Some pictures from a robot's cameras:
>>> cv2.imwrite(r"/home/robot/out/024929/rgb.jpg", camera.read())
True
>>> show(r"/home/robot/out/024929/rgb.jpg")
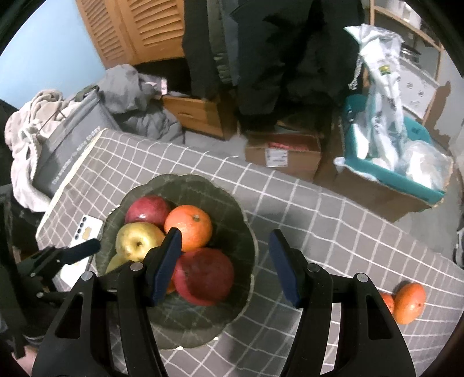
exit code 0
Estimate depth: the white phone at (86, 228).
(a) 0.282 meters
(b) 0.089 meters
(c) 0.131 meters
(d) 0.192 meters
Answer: (a)
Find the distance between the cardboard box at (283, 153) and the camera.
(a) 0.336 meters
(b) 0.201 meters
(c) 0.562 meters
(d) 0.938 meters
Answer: (c)
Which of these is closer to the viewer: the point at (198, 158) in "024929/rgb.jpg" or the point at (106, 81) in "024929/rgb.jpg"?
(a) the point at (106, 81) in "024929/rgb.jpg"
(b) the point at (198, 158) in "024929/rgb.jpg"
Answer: (b)
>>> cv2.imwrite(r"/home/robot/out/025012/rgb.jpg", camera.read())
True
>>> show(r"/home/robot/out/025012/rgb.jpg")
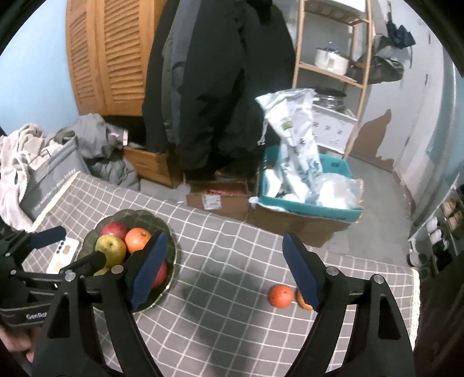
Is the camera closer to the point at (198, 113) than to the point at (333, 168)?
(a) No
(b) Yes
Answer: (b)
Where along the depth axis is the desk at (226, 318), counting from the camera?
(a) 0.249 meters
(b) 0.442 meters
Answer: (a)
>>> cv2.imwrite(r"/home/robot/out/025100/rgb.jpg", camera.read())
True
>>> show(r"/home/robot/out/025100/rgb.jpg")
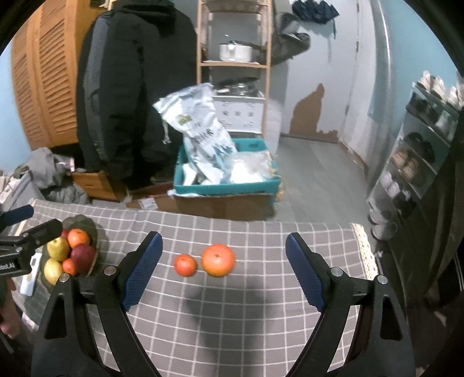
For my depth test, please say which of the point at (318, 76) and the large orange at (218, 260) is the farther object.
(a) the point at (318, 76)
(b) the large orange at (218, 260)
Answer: (a)
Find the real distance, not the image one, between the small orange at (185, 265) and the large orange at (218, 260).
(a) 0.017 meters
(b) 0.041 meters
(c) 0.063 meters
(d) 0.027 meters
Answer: (c)
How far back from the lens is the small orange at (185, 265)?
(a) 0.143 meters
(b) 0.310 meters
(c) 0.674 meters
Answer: (b)
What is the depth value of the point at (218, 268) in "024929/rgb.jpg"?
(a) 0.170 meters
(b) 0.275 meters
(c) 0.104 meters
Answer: (a)
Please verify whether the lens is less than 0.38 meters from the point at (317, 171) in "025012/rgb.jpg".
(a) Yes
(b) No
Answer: (b)
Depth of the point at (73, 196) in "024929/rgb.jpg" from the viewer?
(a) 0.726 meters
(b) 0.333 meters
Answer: (b)
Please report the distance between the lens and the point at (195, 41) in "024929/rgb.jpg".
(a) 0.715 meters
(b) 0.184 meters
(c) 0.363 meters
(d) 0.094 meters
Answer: (c)
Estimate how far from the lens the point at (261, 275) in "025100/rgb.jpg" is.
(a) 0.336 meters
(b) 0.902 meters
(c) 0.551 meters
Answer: (a)
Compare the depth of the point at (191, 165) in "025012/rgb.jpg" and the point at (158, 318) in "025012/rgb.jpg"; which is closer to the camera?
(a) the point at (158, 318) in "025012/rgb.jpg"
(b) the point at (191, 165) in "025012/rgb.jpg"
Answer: (a)
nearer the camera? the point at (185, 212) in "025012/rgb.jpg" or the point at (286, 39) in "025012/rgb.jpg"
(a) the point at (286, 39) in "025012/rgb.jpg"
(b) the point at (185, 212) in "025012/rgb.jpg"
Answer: (b)
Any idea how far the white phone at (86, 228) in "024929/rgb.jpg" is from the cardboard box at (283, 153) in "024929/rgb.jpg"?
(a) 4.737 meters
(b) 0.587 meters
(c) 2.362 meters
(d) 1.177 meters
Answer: (b)
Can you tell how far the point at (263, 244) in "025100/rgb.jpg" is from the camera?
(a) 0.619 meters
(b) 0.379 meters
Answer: (b)
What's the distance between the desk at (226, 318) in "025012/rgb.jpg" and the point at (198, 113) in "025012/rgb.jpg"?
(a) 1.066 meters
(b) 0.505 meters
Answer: (b)
